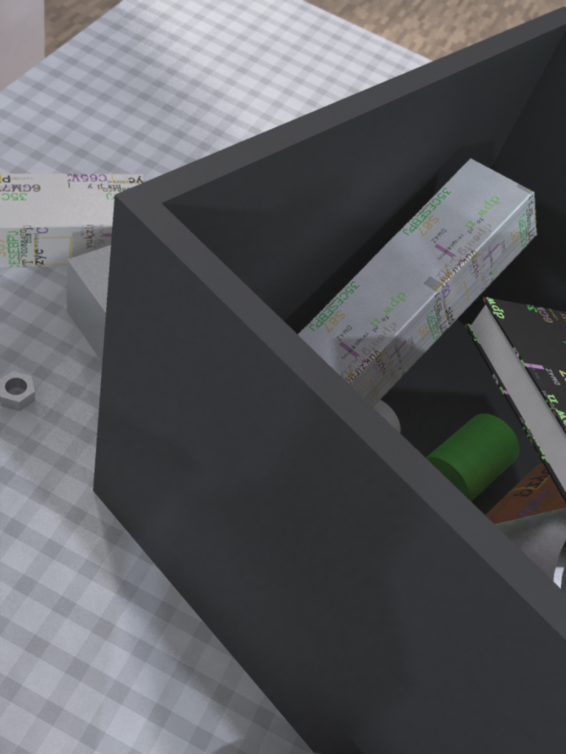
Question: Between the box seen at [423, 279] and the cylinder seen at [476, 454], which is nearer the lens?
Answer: the box

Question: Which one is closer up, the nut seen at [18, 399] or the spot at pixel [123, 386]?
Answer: the spot at pixel [123, 386]

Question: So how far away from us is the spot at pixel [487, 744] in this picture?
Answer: around 27.6 centimetres

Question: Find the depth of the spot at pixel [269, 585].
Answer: around 34.3 centimetres

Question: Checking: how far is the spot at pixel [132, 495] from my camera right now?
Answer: around 41.2 centimetres

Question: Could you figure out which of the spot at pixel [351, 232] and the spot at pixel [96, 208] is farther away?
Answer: the spot at pixel [96, 208]

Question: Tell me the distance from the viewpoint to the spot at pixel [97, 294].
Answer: around 47.5 centimetres

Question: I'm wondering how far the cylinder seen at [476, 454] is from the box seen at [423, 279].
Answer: around 12.6 centimetres

